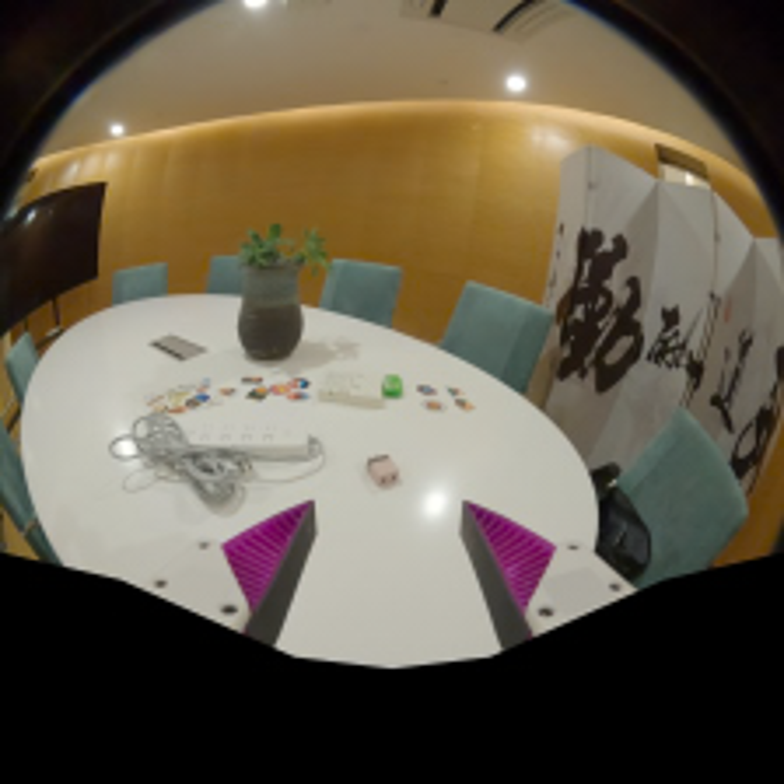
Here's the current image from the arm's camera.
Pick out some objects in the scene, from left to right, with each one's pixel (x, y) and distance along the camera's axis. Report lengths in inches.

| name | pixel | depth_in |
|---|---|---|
| teal chair | [225, 278] | 66.4 |
| white power strip | [264, 439] | 19.7 |
| dark ceramic vase | [271, 323] | 30.3 |
| green plant | [271, 250] | 27.2 |
| white power strip | [341, 386] | 28.0 |
| teal chair | [365, 292] | 65.5 |
| pink charger | [383, 470] | 19.4 |
| teal chair | [502, 334] | 50.4 |
| black bag | [621, 533] | 19.4 |

